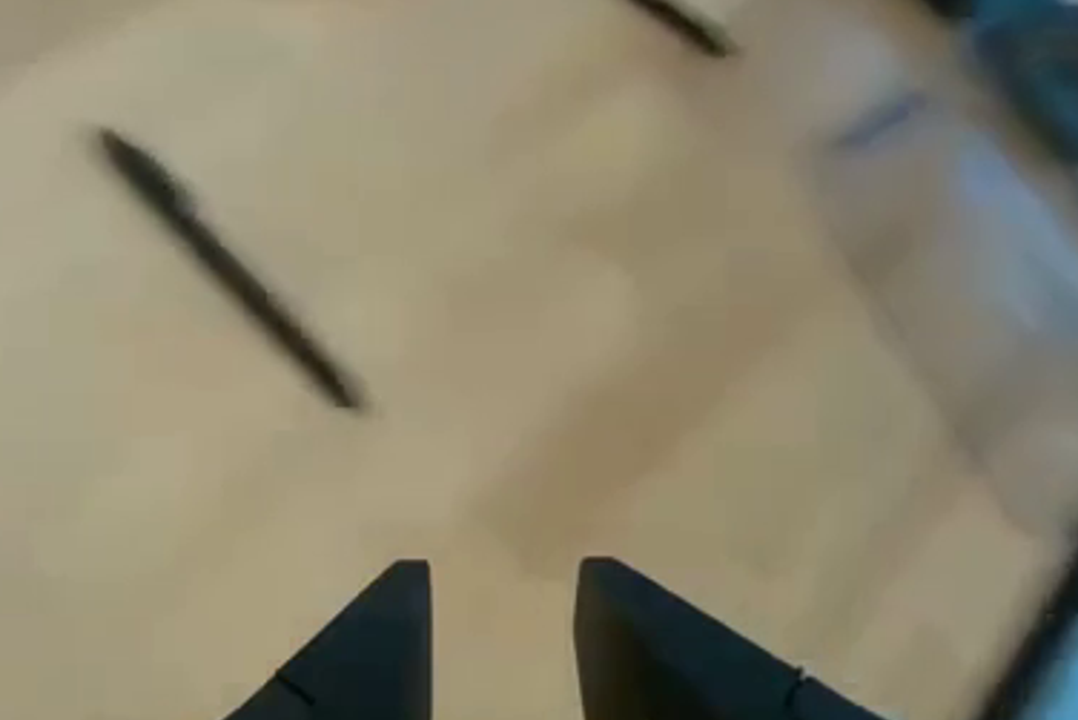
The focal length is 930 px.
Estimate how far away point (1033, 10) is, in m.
0.52
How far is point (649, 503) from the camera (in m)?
0.40
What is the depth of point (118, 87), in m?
0.36
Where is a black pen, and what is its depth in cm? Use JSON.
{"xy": [147, 173], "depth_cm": 35.9}
